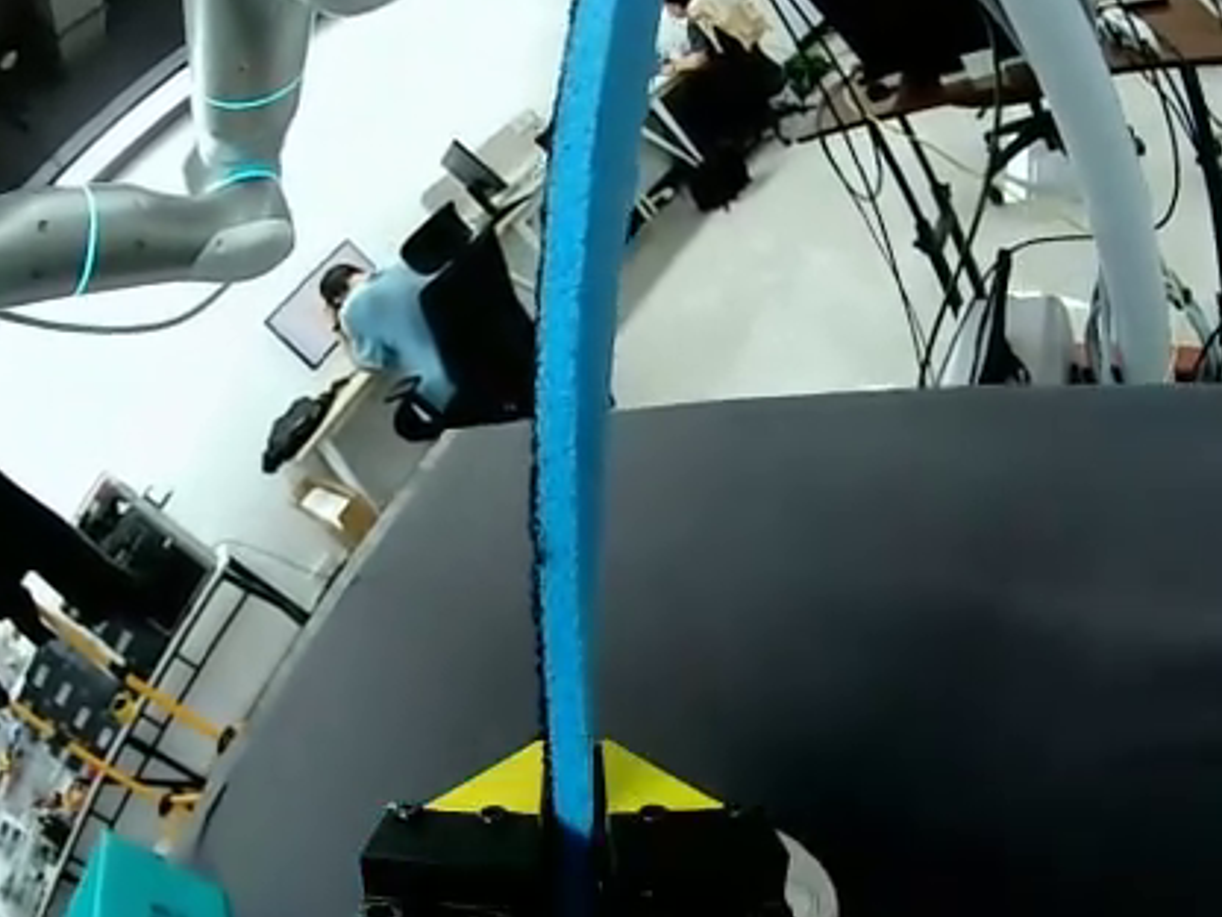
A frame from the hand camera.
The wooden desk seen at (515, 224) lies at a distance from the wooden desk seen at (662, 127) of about 54 in.
